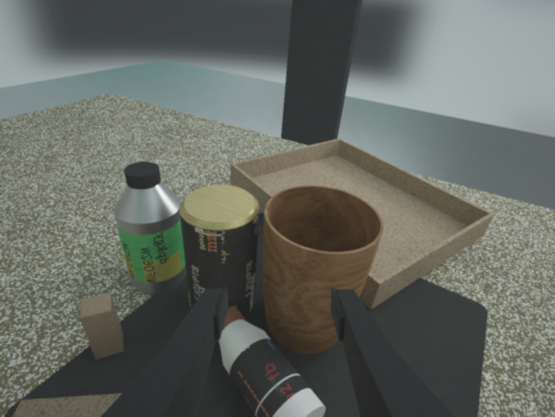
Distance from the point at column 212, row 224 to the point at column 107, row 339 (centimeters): 13
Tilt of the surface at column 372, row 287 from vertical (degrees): 0
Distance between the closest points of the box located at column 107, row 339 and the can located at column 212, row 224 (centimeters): 6
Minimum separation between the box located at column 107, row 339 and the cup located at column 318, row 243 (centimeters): 12
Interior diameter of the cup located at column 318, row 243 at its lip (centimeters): 9
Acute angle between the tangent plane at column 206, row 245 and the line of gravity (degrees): 0
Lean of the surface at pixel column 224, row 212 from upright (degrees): 90
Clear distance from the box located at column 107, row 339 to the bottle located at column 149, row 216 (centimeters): 5
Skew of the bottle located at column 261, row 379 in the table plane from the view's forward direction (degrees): 40
